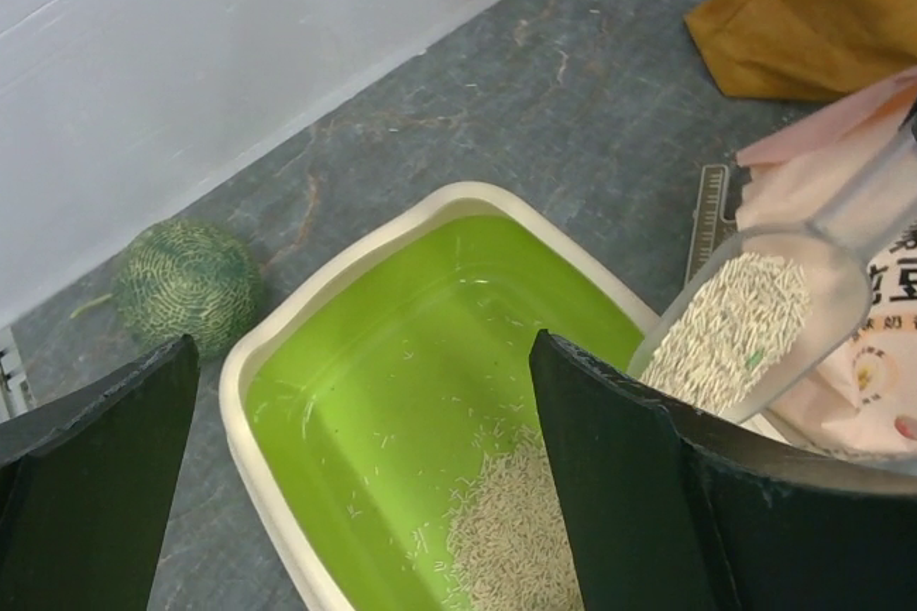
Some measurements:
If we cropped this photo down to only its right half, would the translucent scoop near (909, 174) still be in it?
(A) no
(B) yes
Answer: B
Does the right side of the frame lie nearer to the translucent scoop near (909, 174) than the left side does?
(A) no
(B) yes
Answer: B
